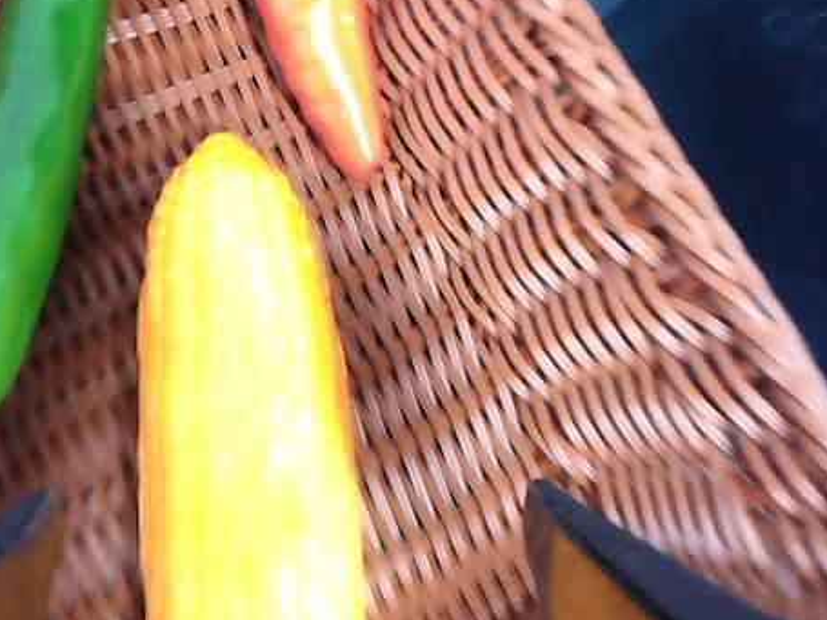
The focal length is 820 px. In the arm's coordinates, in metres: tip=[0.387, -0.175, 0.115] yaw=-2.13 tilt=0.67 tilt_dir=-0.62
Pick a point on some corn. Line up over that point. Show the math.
Corn: pixel (248, 473)
Where the gripper would land: (291, 522)
Offset right in the picture: about -0.009 m
Offset up in the picture: about 0.010 m
Picture right, in the arm's axes = (cos(yaw), sin(yaw)) = (cos(-2.13), sin(-2.13)) = (-0.531, -0.848)
Picture up, in the arm's axes = (-sin(yaw), cos(yaw)) = (0.848, -0.531)
Move = offset right * picture right + offset up * picture up = -0.009 * (-0.531, -0.848) + 0.010 * (0.848, -0.531) = (0.013, 0.002) m
Goal = tip + move = (0.387, -0.175) + (0.013, 0.002) = (0.400, -0.173) m
Length of the move = sqrt(0.013^2 + 0.002^2) = 0.013 m
Lined up before moving (within 0.02 m)? 0.013 < 0.02, so yes
